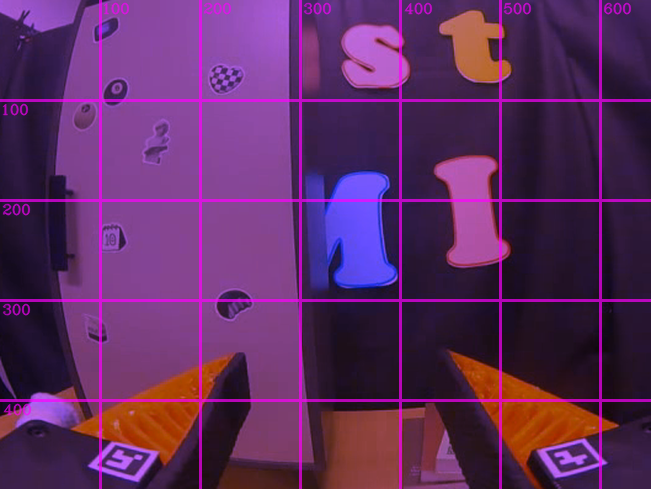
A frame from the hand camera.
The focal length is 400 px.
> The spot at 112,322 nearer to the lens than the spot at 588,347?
Yes.
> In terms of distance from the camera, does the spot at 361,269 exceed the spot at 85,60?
Yes.
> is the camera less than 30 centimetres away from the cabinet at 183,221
No.
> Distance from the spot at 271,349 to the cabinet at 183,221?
Approx. 20.2 centimetres.
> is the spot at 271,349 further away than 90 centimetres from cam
No.
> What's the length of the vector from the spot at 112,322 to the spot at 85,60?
Approx. 41.6 centimetres.
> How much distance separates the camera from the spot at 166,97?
Approx. 43.7 centimetres.
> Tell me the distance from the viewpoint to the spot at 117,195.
Approx. 44.2 centimetres.
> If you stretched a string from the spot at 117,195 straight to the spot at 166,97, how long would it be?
Approx. 15.4 centimetres.
